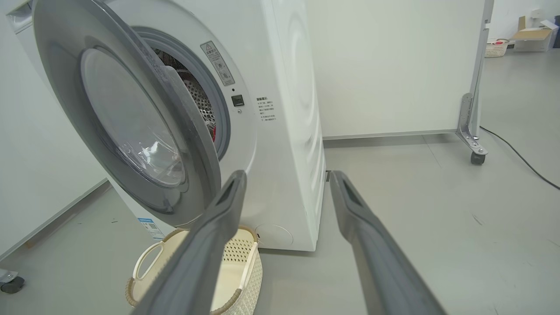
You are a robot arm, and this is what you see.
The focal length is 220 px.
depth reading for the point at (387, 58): 806 mm
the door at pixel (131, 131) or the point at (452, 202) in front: the door at pixel (131, 131)
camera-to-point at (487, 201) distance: 599 mm
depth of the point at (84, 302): 618 mm
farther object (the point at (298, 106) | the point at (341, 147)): the point at (341, 147)
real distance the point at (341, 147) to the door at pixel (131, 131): 865 mm
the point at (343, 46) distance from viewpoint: 818 mm
